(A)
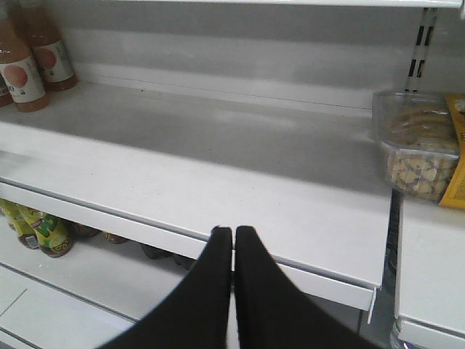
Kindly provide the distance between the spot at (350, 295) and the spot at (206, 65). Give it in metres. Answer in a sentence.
I get 0.504 m.
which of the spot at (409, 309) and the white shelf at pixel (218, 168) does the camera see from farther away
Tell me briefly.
The white shelf at pixel (218, 168), by depth.
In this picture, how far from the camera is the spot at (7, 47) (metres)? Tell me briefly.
0.689 m.
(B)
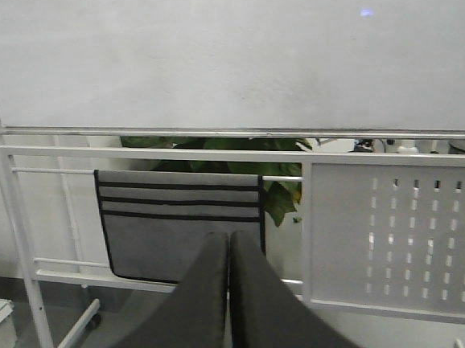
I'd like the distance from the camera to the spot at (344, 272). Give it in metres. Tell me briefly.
Roughly 0.891 m.
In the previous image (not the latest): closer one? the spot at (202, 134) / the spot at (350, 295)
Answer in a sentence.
The nearer one is the spot at (350, 295).
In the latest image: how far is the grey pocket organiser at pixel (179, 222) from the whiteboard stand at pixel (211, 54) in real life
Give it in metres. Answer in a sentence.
The distance is about 0.395 m.
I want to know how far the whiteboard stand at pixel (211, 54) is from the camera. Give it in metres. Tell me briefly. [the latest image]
Approximately 0.792 m.
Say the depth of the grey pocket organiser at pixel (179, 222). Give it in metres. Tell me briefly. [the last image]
Depth: 0.944 m.
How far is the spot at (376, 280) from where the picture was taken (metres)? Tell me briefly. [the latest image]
0.883 m or so.
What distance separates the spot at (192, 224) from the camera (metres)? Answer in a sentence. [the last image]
It's roughly 0.937 m from the lens.
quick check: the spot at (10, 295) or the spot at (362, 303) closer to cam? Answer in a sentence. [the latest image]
The spot at (362, 303) is closer to the camera.
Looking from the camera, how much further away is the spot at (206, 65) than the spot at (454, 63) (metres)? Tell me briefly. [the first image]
About 0.183 m.
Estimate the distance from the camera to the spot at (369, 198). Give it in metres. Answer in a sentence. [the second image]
I'd estimate 0.823 m.
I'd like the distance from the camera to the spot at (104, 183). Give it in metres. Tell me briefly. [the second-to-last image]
Estimated at 0.538 m.
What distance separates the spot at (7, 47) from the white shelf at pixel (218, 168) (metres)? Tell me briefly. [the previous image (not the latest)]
Straight line: 0.491 m.
